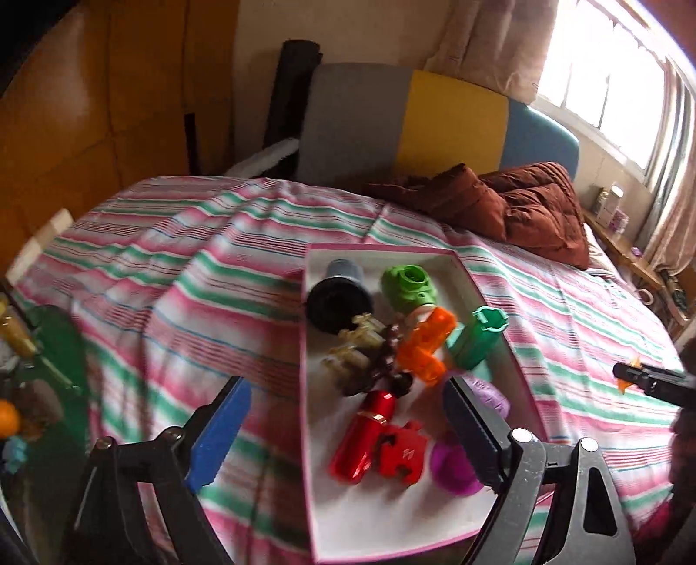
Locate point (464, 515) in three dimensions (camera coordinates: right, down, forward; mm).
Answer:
(88, 157, 136)

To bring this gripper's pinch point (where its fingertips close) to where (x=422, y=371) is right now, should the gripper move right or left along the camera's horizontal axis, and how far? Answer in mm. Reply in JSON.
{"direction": "right", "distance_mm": 60}

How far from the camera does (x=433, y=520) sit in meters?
0.135

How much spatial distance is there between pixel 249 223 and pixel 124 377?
284 millimetres

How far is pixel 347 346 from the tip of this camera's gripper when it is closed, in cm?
5.2

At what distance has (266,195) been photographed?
44.5 cm

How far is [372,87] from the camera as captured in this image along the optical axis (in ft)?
2.398

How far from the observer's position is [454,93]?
0.677 meters

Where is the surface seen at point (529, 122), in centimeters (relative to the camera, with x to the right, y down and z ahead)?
(69.6, -68.7, 64.9)

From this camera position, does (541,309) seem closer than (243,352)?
No

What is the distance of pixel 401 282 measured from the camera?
0.254m

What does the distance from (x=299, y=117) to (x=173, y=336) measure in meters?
1.027

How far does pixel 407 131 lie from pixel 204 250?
2.746 ft

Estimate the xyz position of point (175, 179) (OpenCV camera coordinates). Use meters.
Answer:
(-0.439, -0.321, 0.532)

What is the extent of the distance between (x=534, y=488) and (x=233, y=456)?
18.6 cm

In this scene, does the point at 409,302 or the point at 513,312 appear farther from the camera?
the point at 513,312

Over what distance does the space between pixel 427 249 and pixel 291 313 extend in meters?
0.183

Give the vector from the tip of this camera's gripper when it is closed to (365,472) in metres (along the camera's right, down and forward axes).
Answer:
(0.013, 0.076, 0.019)

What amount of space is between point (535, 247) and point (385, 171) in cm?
65.0

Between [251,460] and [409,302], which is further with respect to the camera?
[409,302]

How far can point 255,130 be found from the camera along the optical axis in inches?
44.15

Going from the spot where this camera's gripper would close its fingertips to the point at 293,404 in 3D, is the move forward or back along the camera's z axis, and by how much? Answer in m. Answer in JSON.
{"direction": "forward", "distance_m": 0.066}

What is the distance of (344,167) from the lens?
92.0 cm

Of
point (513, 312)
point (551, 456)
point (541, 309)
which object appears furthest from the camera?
point (541, 309)

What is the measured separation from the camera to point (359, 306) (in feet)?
0.743

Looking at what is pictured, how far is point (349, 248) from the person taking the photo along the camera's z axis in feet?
1.005

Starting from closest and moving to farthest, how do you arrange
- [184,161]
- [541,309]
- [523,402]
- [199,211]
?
[523,402] < [541,309] < [199,211] < [184,161]
